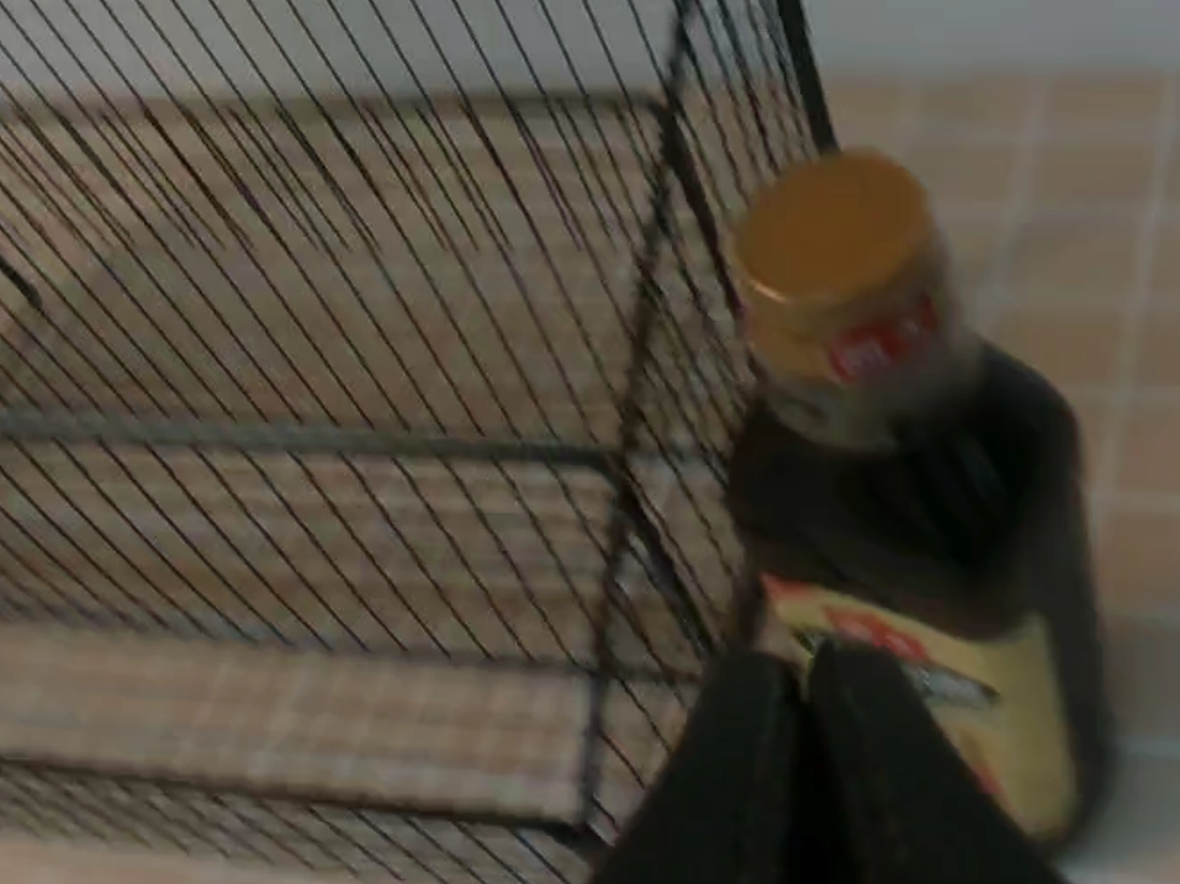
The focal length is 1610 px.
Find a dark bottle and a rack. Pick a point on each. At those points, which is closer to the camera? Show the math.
Dark bottle: pixel (908, 512), depth: about 28.1 cm
Rack: pixel (188, 120), depth: about 71.3 cm
Comparison: 28.1 < 71.3
Answer: dark bottle
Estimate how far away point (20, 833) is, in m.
0.513
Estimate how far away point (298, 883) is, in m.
0.479
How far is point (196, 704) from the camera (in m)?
0.524
